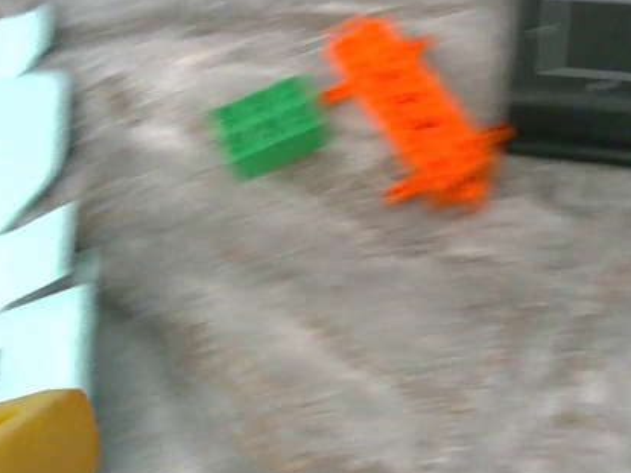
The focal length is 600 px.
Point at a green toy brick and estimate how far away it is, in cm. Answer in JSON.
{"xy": [275, 126], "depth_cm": 27.1}
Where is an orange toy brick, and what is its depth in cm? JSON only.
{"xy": [447, 154], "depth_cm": 25.2}
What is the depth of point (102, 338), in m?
0.26
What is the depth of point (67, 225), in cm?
26.6
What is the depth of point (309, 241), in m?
0.27
